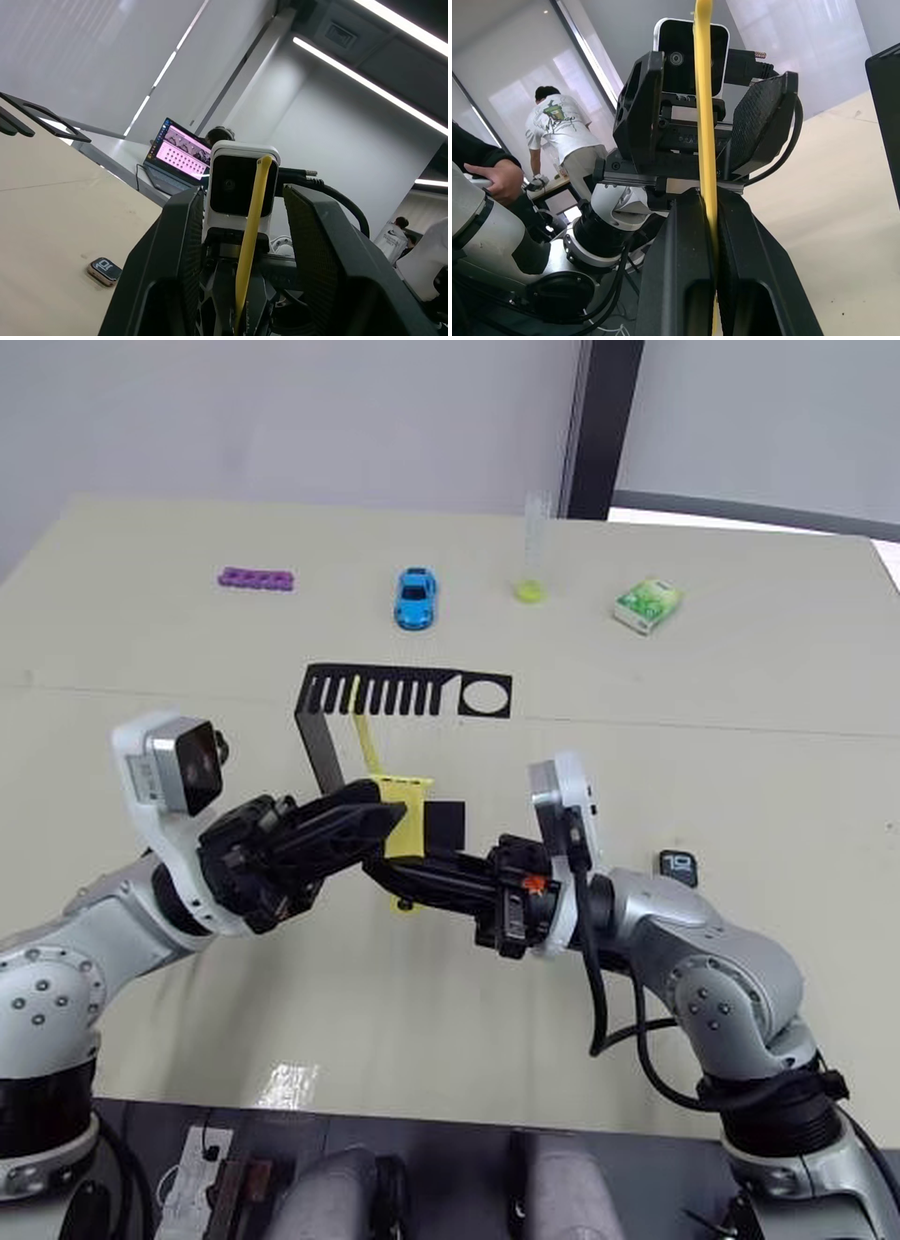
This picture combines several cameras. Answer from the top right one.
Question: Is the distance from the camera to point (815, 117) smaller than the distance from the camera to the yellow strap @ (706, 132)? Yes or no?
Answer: No

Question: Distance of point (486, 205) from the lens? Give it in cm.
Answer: Point (486, 205) sits about 25.3 centimeters away.

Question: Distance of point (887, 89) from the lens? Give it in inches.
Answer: I'd say 5.6 inches.

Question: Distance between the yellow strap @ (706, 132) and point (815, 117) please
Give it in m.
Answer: 0.638 meters

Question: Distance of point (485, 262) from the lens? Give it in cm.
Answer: It's roughly 24.5 centimeters from the lens.

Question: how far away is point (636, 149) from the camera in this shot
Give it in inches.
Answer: 4.8 inches.

